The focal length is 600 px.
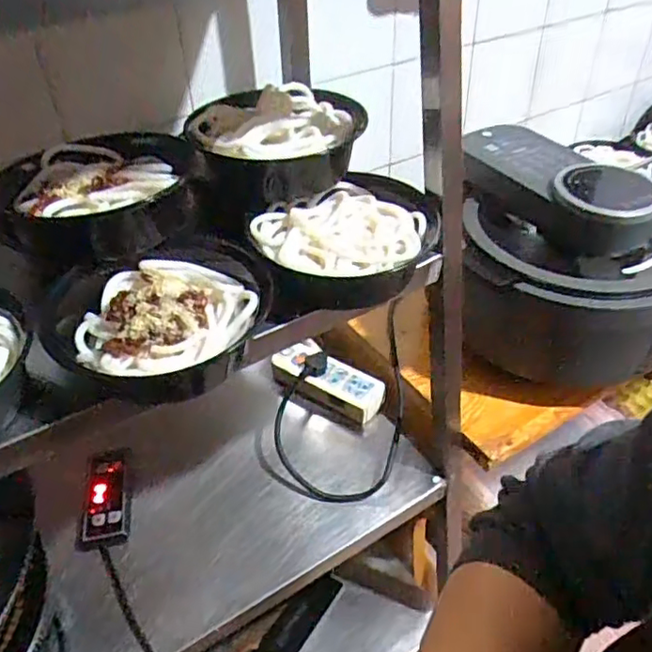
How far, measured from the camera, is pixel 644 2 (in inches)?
44.56

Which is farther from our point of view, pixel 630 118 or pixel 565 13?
pixel 630 118

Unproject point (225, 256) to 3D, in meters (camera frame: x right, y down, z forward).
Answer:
(-0.085, -0.058, 0.508)

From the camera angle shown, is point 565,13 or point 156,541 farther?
point 565,13

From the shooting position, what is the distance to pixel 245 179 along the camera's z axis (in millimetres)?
536

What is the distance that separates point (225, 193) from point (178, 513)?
1.305 ft

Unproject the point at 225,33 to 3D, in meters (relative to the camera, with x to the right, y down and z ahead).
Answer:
(-0.119, -0.349, 0.721)

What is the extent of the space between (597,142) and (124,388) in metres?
1.231

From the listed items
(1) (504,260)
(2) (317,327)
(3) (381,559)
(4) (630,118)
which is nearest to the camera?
(2) (317,327)

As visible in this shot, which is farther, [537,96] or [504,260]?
[537,96]

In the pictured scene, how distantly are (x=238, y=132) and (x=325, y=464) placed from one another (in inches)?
16.87

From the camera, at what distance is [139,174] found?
51.5 cm

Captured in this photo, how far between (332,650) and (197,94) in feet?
2.621

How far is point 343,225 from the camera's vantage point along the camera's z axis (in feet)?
1.758

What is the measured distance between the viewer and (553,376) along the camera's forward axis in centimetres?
74.7

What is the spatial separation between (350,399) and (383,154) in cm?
61.1

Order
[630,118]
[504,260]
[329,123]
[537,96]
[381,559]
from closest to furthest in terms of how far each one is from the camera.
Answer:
[329,123] < [504,260] < [381,559] < [537,96] < [630,118]

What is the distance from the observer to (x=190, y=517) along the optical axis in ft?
2.380

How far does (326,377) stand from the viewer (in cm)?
84.8

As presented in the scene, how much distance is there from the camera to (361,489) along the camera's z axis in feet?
2.458

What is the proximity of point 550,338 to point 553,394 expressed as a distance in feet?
0.324

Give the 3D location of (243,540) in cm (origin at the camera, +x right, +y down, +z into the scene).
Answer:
(-9.7, 25.3, 71.3)

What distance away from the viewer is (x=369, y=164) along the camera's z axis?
4.148ft
